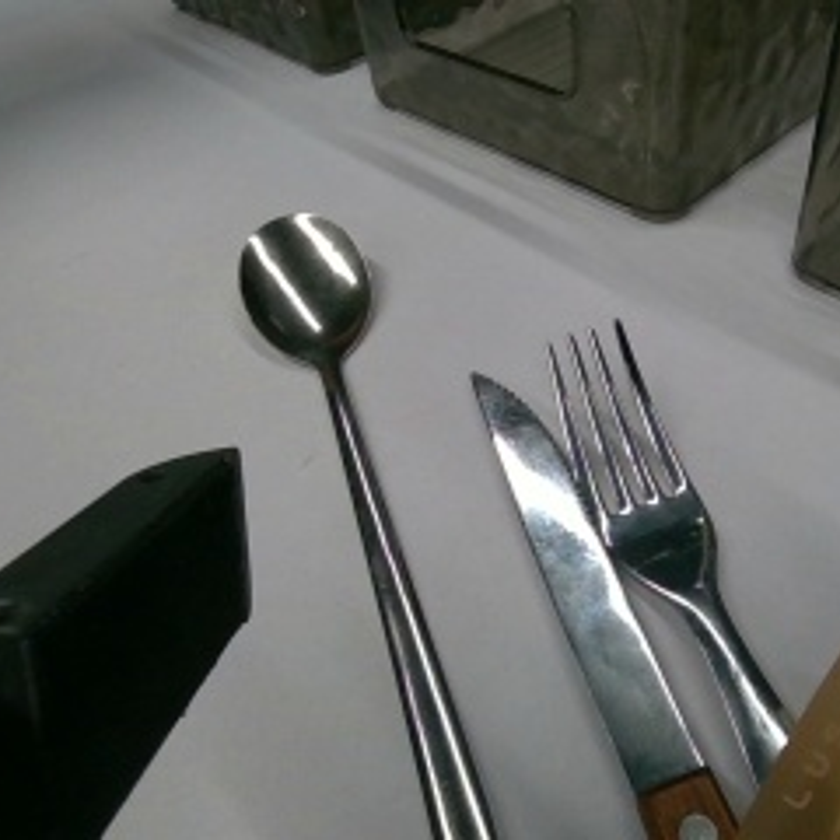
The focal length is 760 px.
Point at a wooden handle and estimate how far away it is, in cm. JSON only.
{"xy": [684, 806], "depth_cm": 12.0}
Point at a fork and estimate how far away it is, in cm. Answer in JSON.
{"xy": [645, 502], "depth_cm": 16.5}
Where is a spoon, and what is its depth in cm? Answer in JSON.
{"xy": [302, 274], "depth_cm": 21.3}
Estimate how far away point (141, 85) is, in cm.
34.7
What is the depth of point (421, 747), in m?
0.135
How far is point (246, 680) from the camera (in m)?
0.148
